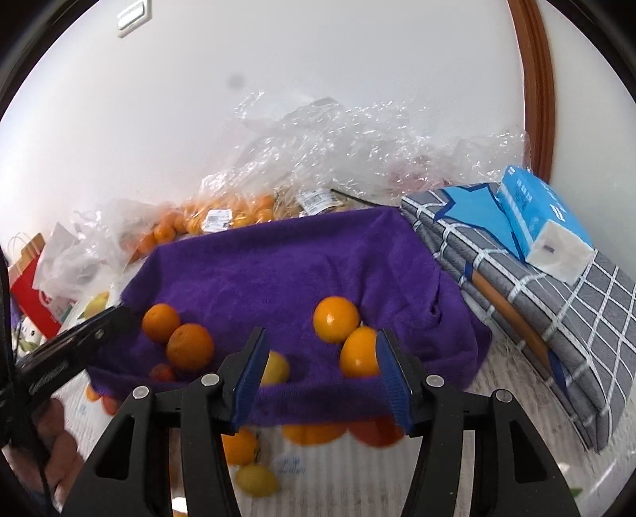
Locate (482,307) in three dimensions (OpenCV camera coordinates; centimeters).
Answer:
(14.2, 3.3, 18.4)

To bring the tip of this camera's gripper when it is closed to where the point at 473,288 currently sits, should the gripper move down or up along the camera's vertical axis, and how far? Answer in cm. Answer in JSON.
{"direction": "up", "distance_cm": 2.0}

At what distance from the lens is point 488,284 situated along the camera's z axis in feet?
0.560

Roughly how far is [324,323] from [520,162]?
50.8cm

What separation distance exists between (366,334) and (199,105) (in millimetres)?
451

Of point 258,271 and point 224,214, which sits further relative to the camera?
point 224,214

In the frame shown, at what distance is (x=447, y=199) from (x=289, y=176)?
0.763 feet

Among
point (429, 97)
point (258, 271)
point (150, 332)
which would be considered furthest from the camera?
point (429, 97)

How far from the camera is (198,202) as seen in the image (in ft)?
1.261

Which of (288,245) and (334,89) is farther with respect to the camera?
(334,89)

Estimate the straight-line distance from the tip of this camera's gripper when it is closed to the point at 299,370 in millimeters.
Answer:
57

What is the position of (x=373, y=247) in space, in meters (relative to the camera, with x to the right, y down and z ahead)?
(0.052, -0.024, 0.251)

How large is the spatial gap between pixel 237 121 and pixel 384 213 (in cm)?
30.3

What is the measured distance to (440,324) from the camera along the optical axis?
167 millimetres

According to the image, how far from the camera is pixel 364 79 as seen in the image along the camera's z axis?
0.315 meters

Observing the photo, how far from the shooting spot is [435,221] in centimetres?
21.7

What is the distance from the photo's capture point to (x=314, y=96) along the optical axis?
0.335 meters

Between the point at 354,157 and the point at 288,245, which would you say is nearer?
the point at 288,245

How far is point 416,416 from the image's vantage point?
0.204 feet

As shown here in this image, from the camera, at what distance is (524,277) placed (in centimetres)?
14.5

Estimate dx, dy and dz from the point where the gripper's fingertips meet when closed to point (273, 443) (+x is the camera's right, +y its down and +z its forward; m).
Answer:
(-0.034, 0.078, 0.002)

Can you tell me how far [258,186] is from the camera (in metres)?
0.367

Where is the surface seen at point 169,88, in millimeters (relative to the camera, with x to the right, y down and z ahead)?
(-283, -337, 289)

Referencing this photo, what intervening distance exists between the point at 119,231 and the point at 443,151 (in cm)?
54.7

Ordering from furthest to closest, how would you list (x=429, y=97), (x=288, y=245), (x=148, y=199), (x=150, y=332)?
(x=148, y=199) → (x=429, y=97) → (x=288, y=245) → (x=150, y=332)

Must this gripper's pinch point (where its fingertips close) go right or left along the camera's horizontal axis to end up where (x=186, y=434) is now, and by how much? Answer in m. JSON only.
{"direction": "left", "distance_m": 0.038}

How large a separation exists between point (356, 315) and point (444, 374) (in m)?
0.075
